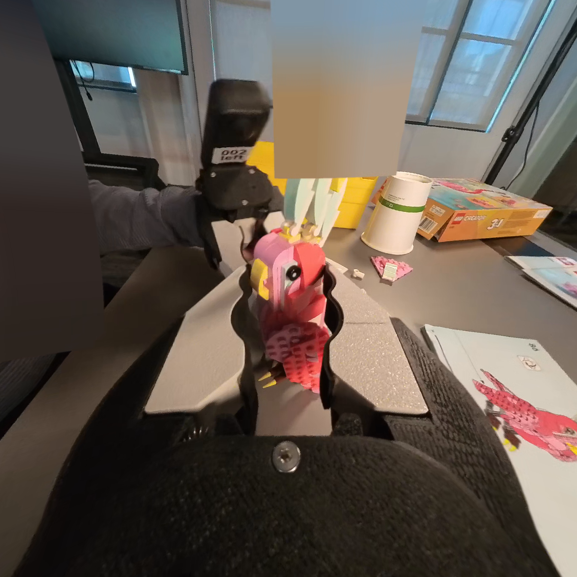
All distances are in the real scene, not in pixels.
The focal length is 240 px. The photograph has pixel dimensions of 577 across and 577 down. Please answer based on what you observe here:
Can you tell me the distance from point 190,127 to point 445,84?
260.4 cm

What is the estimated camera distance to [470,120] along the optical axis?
8.805 ft

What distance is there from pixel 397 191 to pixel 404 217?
0.128ft

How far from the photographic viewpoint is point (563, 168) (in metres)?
2.607

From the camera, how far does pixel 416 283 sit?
338 millimetres

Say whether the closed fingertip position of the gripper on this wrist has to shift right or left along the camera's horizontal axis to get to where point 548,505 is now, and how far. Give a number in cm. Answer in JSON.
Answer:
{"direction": "right", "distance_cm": 16.4}

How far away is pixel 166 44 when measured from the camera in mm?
1104

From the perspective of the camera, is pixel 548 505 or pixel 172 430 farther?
pixel 548 505

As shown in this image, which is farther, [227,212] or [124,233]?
[124,233]

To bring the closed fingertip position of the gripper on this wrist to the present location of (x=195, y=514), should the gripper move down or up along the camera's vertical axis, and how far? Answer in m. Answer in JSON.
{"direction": "down", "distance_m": 0.053}

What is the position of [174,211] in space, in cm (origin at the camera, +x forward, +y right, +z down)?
(29.4, -13.8, -9.4)

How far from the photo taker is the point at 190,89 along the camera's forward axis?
2.178 metres

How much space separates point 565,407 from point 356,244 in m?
0.299

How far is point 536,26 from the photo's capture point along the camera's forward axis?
222.6 cm

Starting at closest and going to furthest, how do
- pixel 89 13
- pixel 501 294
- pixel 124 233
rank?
pixel 124 233 < pixel 501 294 < pixel 89 13

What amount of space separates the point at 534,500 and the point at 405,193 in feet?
1.103

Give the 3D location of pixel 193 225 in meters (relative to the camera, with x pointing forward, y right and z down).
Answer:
(0.289, -0.114, -0.076)

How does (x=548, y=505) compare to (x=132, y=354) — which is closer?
(x=548, y=505)

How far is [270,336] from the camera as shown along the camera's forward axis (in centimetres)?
13.9

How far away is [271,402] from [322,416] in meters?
0.041

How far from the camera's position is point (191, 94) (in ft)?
7.341

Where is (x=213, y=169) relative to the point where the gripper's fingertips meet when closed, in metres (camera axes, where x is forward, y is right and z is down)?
(0.088, -0.074, -0.105)

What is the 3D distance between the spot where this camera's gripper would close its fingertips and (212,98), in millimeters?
131

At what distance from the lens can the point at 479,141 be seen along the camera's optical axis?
2.753m

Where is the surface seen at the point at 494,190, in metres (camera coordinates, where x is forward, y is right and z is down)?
(0.530, 0.452, -0.214)

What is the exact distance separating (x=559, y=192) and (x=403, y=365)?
4.098 meters

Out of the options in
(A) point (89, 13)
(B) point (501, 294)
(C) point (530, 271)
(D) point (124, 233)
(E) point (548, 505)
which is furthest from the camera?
(A) point (89, 13)
